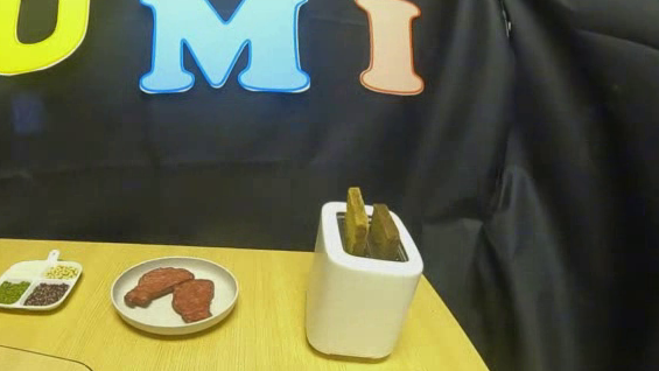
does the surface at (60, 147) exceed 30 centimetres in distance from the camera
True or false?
true
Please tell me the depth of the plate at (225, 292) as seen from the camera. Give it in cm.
54.4 centimetres
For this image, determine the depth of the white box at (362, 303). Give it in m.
0.424 metres
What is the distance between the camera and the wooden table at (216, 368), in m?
0.387 metres
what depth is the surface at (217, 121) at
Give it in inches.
30.0 inches
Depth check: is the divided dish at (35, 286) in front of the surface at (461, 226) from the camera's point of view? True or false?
true
